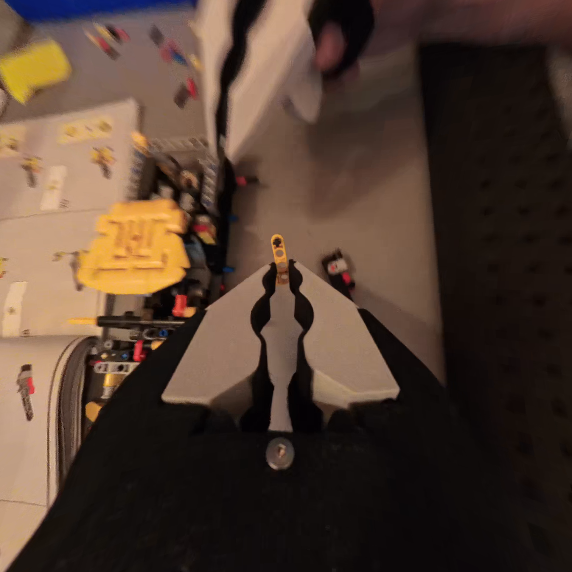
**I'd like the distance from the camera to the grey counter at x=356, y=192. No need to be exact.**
21 centimeters

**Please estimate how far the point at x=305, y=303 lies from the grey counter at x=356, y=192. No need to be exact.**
15 centimeters

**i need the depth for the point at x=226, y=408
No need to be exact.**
6 centimeters

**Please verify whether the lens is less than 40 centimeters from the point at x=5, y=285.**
yes

